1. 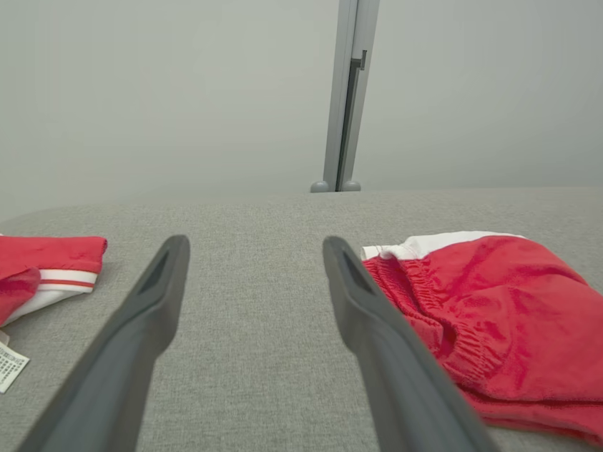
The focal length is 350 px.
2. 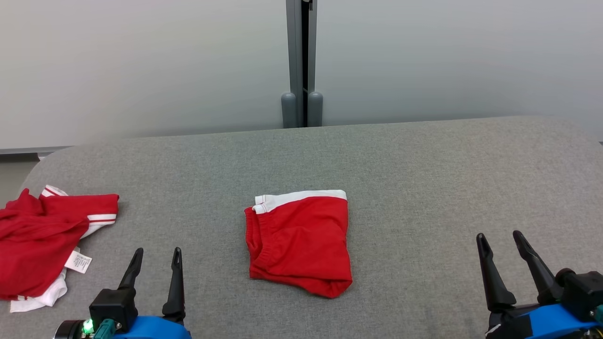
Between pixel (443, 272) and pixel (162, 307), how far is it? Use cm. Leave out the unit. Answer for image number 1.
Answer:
22.7
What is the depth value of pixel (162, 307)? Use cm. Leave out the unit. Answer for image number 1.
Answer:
7.5
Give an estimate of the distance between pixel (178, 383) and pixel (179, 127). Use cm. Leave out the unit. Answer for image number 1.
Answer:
55.9
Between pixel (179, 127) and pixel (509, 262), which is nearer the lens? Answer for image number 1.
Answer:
pixel (509, 262)
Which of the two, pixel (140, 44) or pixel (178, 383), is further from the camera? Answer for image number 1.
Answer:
pixel (140, 44)
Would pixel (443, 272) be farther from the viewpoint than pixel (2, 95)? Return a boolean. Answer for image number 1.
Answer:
false
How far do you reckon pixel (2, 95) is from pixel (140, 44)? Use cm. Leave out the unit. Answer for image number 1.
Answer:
28.4
